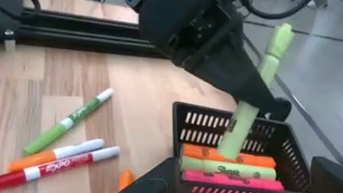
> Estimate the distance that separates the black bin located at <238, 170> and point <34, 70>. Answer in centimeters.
Roughly 28.1cm in a straight line.
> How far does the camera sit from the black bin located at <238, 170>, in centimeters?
The depth is 33.2cm.
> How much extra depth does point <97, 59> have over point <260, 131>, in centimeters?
9.6cm more distance.
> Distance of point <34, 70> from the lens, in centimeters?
Around 40.8cm.
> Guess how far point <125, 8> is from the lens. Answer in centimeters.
That's 62.3cm.
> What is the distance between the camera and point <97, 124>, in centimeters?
Somewhere near 36.1cm.
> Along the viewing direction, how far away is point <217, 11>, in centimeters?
The camera is 21.7cm from point <217, 11>.
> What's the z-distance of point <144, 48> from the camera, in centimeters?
Point <144, 48> sits about 49.4cm away.
